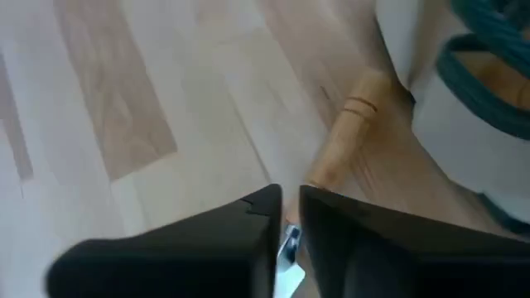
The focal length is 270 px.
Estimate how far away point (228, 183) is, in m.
0.160
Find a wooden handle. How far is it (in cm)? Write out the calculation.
Position in the image: (332, 164)
Opposite edges: (334, 122), (363, 137)
Apparent size = sqrt((363 - 334)^2 + (137 - 122)^2) = 33 px
Real size: about 1.9 cm
Depth = focal length * real size / apparent size = 270 * 1.9 / 33 = 15.5 cm
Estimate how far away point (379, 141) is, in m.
0.159
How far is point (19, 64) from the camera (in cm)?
18.9
